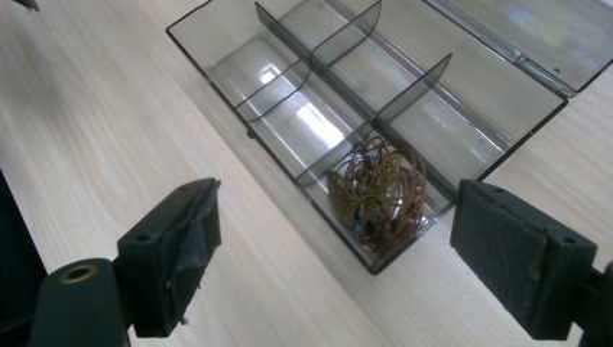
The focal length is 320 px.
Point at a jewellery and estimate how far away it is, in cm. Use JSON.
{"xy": [378, 188], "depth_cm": 16.4}
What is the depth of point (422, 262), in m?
0.171
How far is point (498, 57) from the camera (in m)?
0.204
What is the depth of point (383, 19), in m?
0.225
